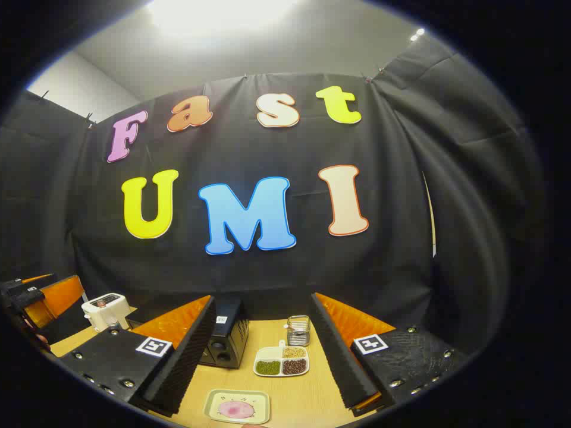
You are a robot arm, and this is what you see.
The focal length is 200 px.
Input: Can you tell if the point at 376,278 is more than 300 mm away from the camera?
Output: Yes
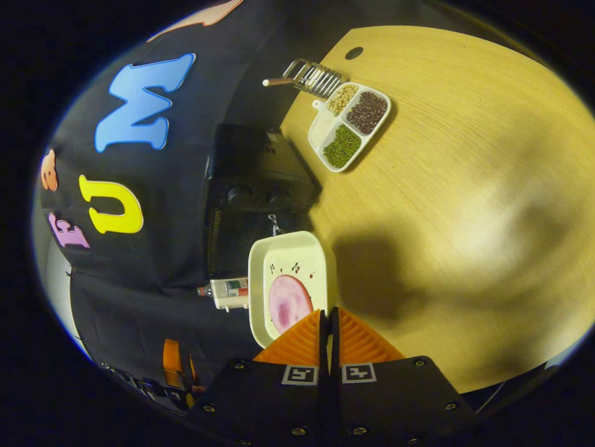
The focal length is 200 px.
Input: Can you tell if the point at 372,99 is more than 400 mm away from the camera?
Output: No
